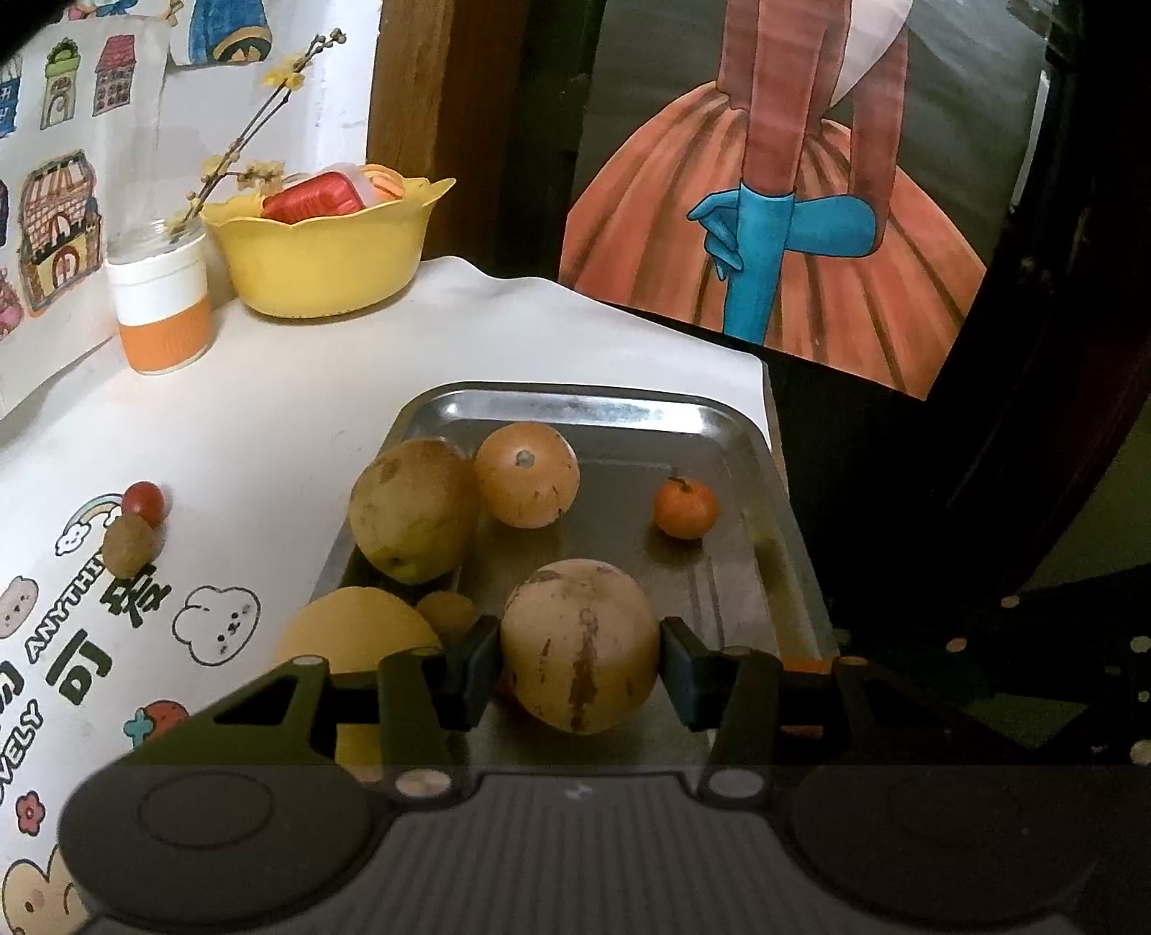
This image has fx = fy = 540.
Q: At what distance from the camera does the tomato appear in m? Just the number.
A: 0.190
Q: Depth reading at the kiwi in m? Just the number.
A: 0.171
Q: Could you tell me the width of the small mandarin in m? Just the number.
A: 0.030
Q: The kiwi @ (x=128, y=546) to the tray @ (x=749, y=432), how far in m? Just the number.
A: 0.323
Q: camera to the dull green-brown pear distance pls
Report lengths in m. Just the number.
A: 0.184
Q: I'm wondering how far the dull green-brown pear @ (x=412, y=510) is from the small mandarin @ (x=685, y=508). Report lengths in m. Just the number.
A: 0.116
